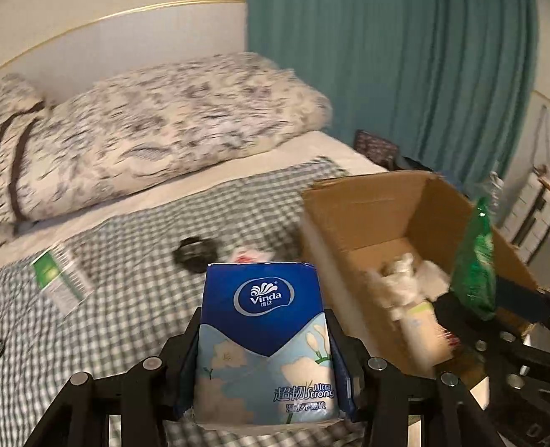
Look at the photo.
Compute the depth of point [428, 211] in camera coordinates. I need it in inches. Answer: roughly 14.7 in
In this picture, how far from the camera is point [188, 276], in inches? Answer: roughly 15.1 in
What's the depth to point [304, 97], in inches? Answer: roughly 30.9 in
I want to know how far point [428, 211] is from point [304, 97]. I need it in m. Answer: roughly 0.591 m
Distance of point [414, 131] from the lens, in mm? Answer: roughly 1961 mm
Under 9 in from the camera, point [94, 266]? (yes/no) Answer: no
